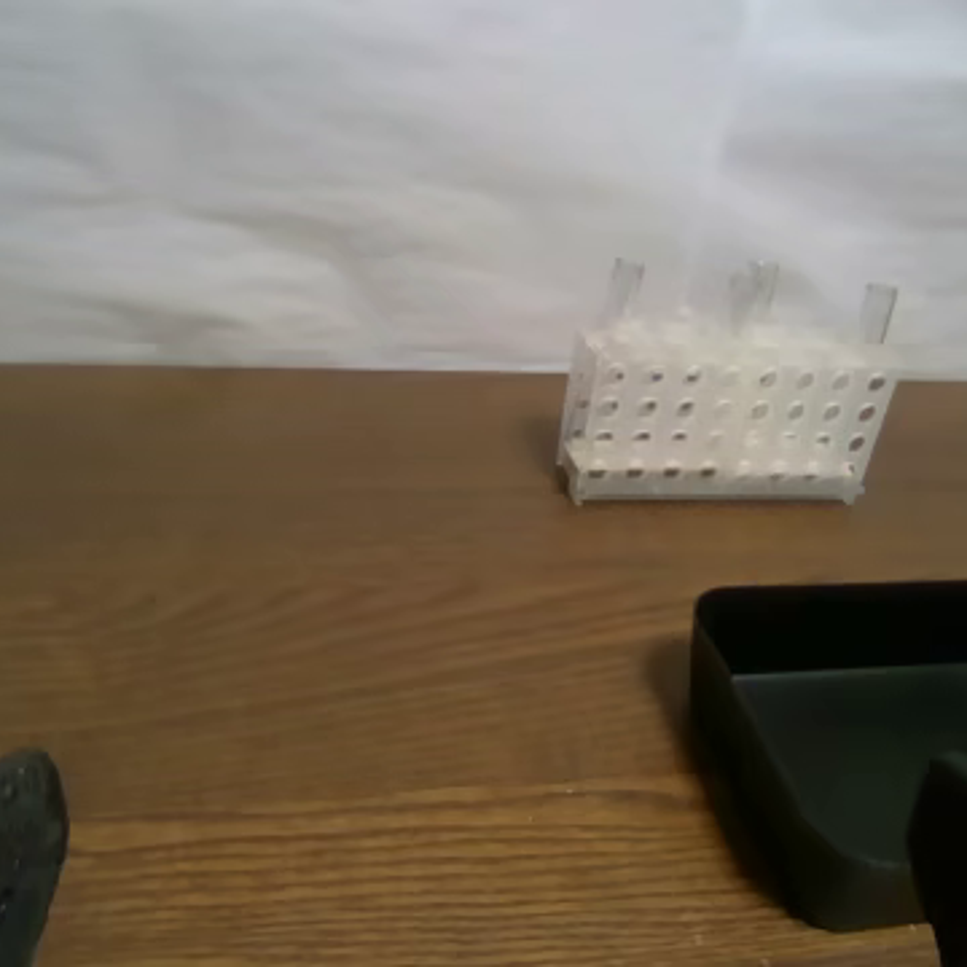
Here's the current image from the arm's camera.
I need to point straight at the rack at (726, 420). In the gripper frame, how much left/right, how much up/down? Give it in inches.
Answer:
right by 4.9 in, down by 4.3 in
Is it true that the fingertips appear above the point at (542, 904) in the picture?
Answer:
yes
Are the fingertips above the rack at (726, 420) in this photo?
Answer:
no
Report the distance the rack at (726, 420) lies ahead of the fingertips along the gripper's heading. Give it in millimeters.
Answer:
around 386 mm
